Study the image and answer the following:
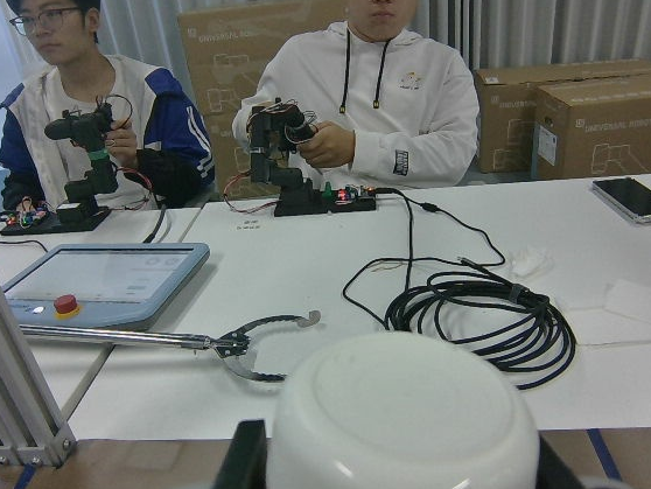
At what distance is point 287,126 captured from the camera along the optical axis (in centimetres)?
107.1

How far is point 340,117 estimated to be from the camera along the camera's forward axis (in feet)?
4.314

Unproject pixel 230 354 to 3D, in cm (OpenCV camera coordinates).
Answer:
(-11.9, 13.8, 68.4)

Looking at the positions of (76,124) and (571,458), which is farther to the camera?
(76,124)

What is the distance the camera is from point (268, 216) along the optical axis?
3.464 feet

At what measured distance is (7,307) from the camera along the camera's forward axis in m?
0.420

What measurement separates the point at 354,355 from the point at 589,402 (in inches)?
21.03

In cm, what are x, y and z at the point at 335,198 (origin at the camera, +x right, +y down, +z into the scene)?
(1.9, -8.9, 105.6)

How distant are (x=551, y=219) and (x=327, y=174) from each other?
51.4 cm

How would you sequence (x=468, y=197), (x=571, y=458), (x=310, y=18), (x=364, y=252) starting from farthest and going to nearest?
1. (x=310, y=18)
2. (x=468, y=197)
3. (x=364, y=252)
4. (x=571, y=458)

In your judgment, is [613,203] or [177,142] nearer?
[613,203]

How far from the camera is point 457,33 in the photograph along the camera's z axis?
296.3 cm

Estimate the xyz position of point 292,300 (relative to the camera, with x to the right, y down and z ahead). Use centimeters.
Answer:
(-4.9, 8.2, 79.7)

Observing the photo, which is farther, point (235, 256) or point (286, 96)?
point (286, 96)

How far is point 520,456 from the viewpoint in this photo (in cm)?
10.8

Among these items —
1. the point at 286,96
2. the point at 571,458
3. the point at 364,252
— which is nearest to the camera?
the point at 571,458

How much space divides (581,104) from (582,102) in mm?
25

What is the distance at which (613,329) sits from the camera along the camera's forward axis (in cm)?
66.0

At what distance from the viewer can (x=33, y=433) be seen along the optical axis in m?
0.455

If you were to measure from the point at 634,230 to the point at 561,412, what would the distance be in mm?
434

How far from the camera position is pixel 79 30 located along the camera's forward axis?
133.0 cm

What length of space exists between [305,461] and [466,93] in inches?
52.21

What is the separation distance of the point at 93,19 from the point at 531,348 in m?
1.290
